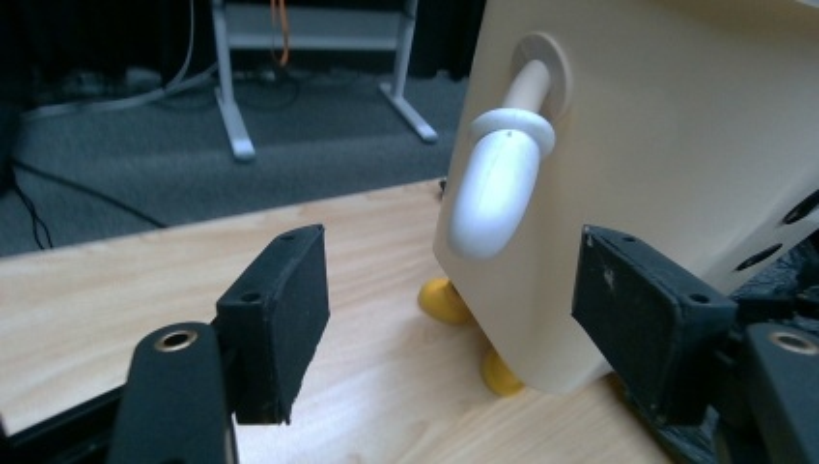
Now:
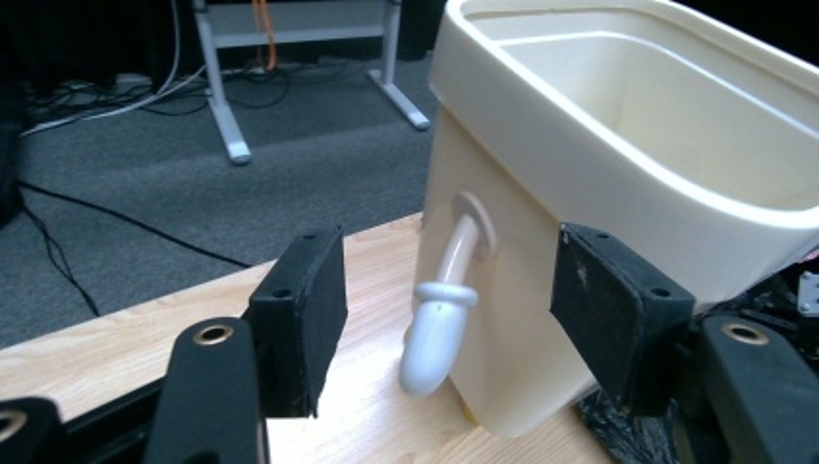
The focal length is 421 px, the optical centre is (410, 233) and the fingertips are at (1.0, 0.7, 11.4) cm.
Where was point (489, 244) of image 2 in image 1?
[566, 93]
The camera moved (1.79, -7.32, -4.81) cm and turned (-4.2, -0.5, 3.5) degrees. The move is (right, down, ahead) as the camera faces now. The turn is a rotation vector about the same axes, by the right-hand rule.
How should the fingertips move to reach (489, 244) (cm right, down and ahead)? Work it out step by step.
Match in image 1: (566, 93)
Lens distortion: small
With the camera's turn undone = (566, 93) rotated by (4.2, 0.5, -3.5) degrees = (565, 47)
Disparity in y = 47 - 244 = -197 px
Pixels from centre = 47 - 233 = -186 px
Depth = (focal length × move down - pixels from centre × move ahead) / disparity = (421 × (-7.32) - (-186) × (-4.81)) / (-197) = (-3081.72 - 894.66) / (-197) = -3976.38 / (-197) = 20.2 cm
Right of the camera = (x - centre x) × depth / focal length = (489 - 410) × 20.2 / 421 = 3.8 cm
Down from the camera = (y - centre y) × depth / focal length = (244 - 233) × 20.2 / 421 = 0.5 cm
From the fingertips = (right, down, depth) - fingertips = (3.8, 0.5, 20.2) - (1.0, 0.7, 11.4) = (2.8, -0.2, 8.8) cm
If I closed now, would that point be between the fingertips? no
